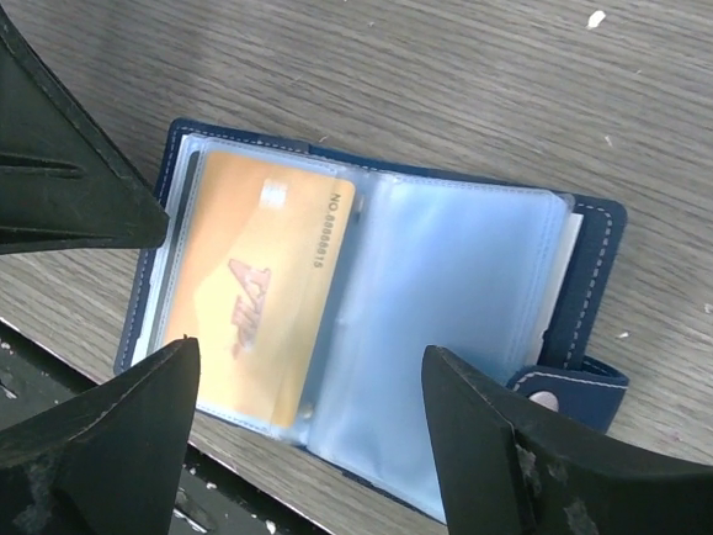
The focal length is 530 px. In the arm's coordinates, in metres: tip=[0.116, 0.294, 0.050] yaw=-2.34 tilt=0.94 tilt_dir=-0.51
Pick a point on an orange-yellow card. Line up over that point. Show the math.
Orange-yellow card: at (271, 208)
Spot straight below the gripper: (333, 350)
Error right in the picture ~ -0.020 m
Error up in the picture ~ 0.046 m
Picture right, in the arm's axes = (cos(yaw), sin(yaw)) = (cos(-2.34), sin(-2.34)) = (-0.696, -0.718)
Picture up, in the arm's axes = (-sin(yaw), cos(yaw)) = (0.718, -0.696)
Move = error right * picture right + error up * picture up = -0.020 * (-0.696, -0.718) + 0.046 * (0.718, -0.696) = (0.047, -0.018) m
Goal = tip + move = (0.116, 0.294) + (0.047, -0.018) = (0.163, 0.276) m
Distance to move = sqrt(0.047**2 + (-0.018)**2) = 0.050 m
Lined up to begin with (within 0.02 m)? 0.050 >= 0.02, so no
